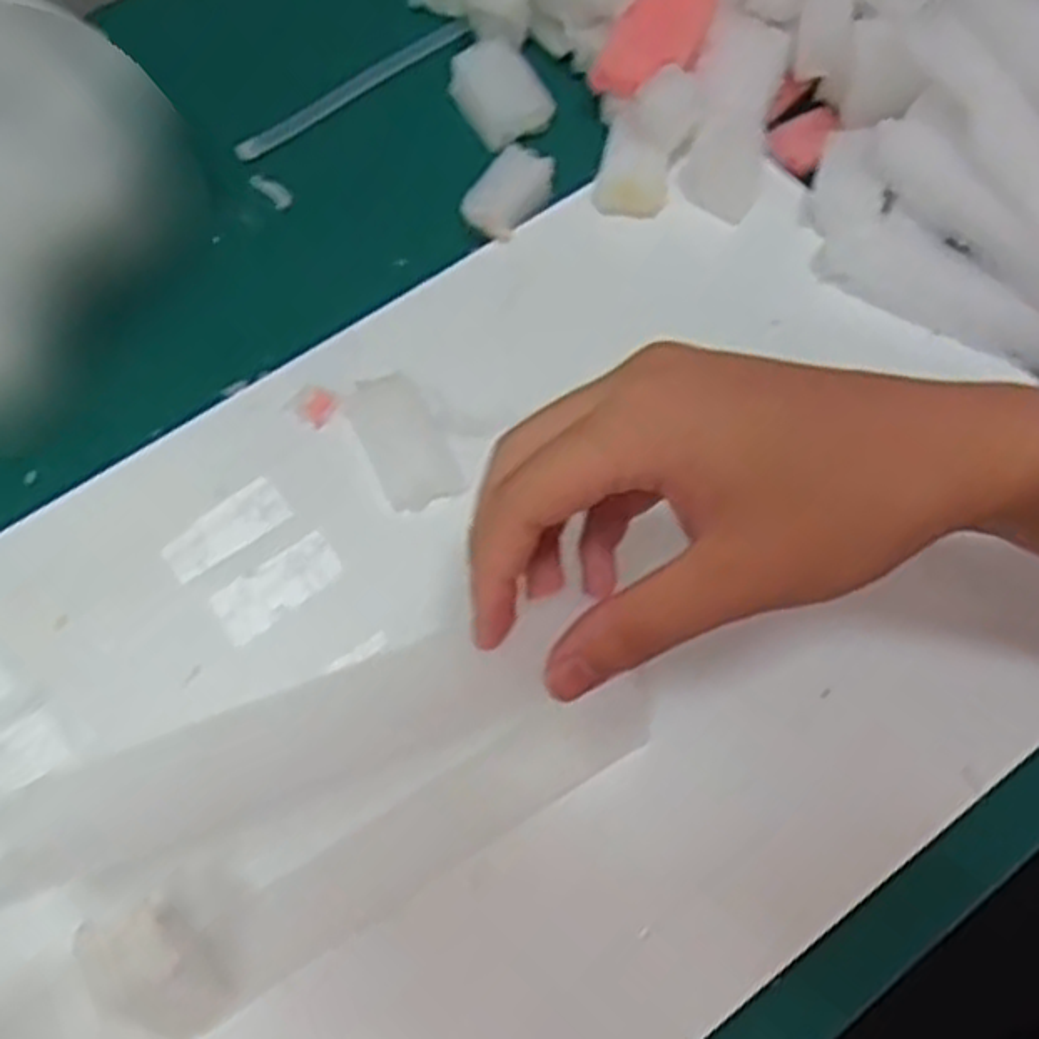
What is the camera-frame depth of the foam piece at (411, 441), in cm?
44.4
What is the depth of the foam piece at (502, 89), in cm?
53.2
